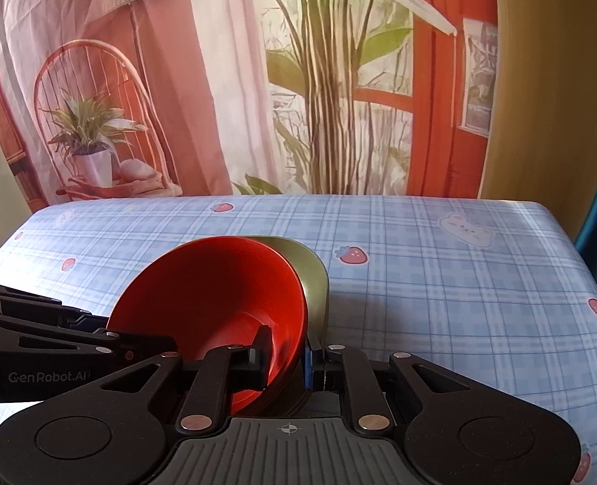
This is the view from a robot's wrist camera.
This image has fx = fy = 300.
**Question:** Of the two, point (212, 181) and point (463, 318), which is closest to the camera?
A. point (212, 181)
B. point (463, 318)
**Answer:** B

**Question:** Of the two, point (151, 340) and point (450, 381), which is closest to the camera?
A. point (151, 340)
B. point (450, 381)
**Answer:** B

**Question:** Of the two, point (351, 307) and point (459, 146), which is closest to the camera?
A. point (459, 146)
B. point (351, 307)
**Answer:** B

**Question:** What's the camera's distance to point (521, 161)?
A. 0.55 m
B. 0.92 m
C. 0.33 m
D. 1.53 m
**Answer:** C

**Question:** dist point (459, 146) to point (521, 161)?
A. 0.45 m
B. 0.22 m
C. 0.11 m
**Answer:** C

